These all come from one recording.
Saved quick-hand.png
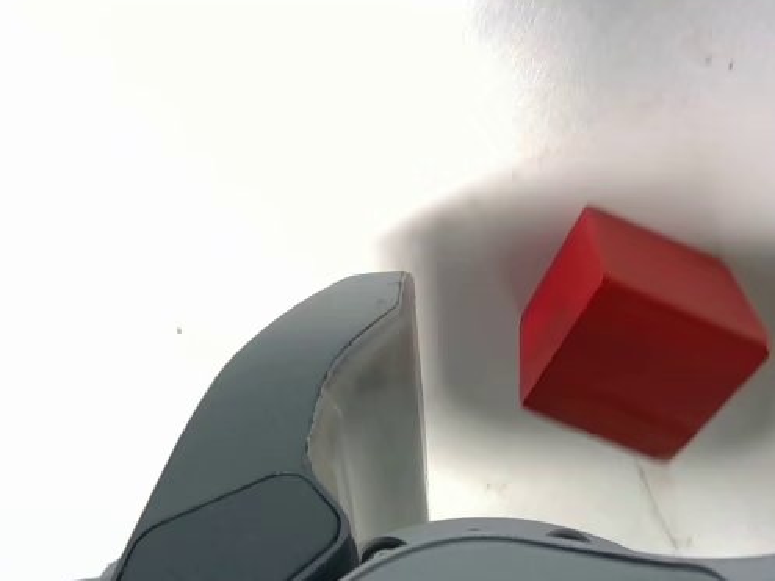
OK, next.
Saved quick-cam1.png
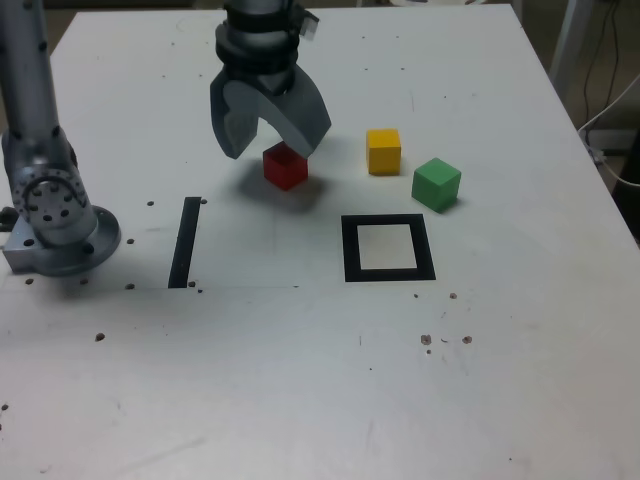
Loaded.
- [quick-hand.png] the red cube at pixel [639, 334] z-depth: 12.8cm.
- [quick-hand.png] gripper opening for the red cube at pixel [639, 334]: 5.5cm.
